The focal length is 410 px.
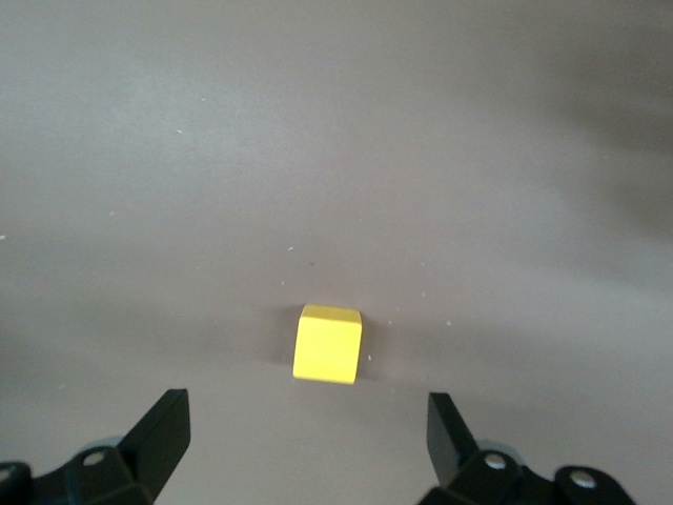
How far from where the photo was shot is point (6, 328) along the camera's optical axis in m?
0.374

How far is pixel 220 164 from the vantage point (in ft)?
1.165

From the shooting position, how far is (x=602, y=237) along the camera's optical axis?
0.352 metres

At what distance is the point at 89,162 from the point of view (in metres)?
0.358

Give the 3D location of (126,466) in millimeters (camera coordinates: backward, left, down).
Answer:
(-108, 57, 57)

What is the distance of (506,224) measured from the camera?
353 mm

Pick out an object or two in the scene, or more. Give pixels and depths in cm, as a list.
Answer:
- block (328, 343): 31.8 cm

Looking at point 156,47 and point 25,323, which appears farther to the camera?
point 25,323

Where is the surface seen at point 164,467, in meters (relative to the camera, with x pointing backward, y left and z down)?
(-0.128, 0.055, 0.068)

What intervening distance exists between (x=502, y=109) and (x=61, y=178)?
39.1 centimetres

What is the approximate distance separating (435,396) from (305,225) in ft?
0.777

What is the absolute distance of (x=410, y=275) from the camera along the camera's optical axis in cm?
36.0

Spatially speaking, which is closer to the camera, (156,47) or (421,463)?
(156,47)

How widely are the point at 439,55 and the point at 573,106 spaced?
0.402ft

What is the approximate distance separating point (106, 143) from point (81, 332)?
174 millimetres

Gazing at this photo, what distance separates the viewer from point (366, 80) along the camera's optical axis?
345mm

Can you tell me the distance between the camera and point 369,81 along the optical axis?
345mm

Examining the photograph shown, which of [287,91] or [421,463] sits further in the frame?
[421,463]
